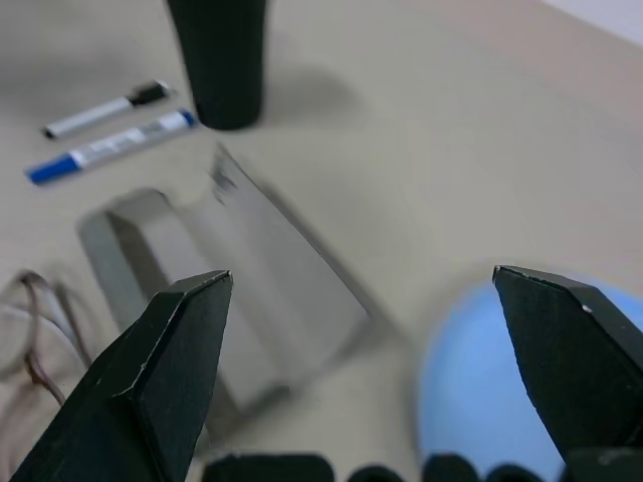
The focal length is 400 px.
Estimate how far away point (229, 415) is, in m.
0.19
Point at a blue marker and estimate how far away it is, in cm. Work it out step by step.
Location: (96, 153)
Edges: (30, 178), (193, 116)
Size in the image = √((193 - 30)² + (178 - 116)²) = 174 px
True size ≈ 12.4 cm
Distance from the camera = focal length · true size / size in the image = 400 · 12.4 / 174 = 28.5 cm
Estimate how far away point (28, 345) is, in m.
0.20
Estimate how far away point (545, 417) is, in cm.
8.2
